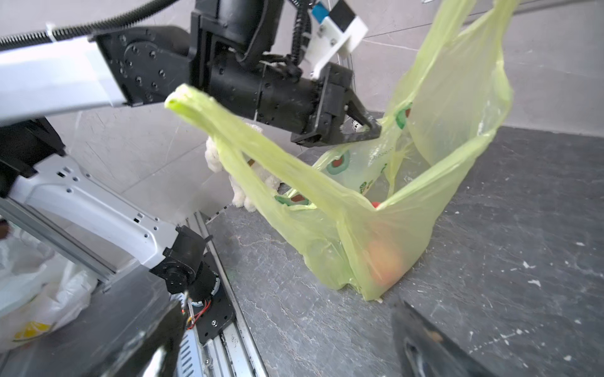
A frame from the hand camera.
Query: How far from the camera would you say the spot at pixel 188,306 is in centimeters? A rough figure will do.
Result: 43 cm
Query: How far from the camera would you say the spot at pixel 301,121 is in centimeters? A rough figure will do.
Result: 23 cm
Query: How far from the camera would you say the spot at pixel 535,40 is in centimeters? A rough figure will do.
Result: 42 cm
Query: How far from the camera would you say the spot at pixel 186,248 is in centimeters? A rough figure will do.
Result: 38 cm
Query: How far from the camera would you say the spot at pixel 102,292 is in centimeters? A rough figure will do.
Result: 57 cm
